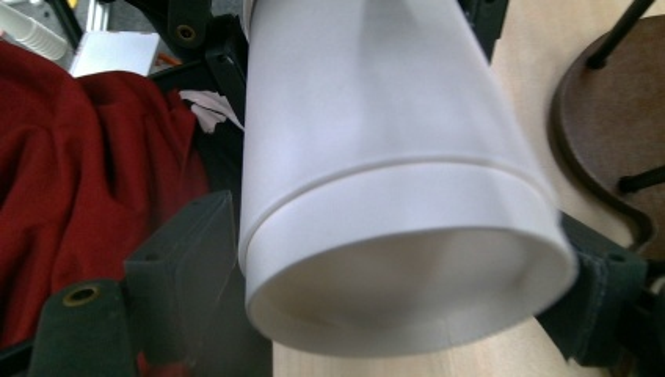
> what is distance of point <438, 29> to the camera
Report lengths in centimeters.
7.5 centimeters
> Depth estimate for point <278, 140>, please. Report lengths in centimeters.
6.9 centimeters
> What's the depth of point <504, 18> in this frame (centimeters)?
10.2 centimeters
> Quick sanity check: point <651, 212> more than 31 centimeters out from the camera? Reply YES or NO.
NO
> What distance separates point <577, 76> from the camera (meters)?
0.172 meters
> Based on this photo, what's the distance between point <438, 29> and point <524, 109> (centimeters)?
13.7 centimeters
